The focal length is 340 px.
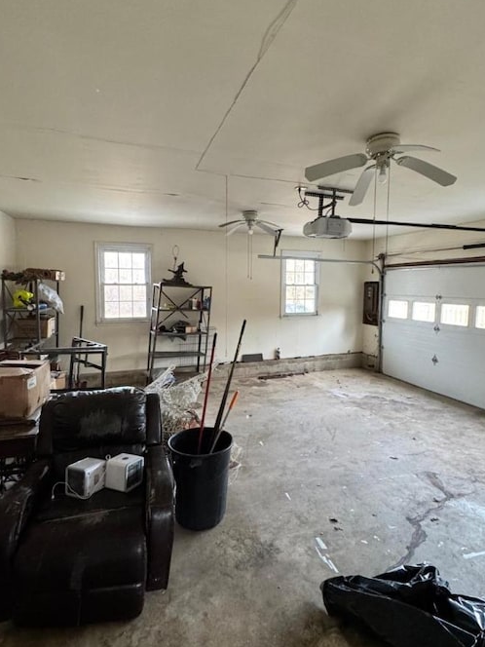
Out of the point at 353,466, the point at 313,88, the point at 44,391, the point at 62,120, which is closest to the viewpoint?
the point at 313,88

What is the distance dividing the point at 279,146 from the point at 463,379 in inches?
185

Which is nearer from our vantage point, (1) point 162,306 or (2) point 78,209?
(2) point 78,209

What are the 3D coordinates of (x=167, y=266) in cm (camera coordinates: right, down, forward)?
(-131, -102, 599)

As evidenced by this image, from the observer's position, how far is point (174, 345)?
6136 millimetres

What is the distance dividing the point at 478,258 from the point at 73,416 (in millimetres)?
5473

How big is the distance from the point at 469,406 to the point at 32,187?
20.7 feet

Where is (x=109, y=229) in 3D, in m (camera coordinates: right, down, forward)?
(-2.20, -1.57, 5.62)

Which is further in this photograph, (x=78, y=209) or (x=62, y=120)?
(x=78, y=209)

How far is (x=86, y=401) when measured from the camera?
7.56ft

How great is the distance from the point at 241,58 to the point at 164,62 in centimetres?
35

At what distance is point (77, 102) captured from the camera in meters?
1.83

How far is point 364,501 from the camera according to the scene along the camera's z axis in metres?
2.84

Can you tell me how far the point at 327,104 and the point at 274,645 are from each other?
2.73m

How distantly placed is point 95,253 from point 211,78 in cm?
458

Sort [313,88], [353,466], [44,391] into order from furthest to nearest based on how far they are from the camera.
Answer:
[353,466], [44,391], [313,88]

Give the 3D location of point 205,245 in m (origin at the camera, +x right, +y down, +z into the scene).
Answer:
(-0.68, -1.43, 6.14)

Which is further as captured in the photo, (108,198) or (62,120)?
(108,198)

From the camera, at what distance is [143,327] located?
6.00 metres

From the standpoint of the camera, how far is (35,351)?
3.03 meters

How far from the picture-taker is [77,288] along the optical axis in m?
5.55

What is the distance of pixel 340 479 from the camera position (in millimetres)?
3145

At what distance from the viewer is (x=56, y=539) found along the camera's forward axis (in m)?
1.71
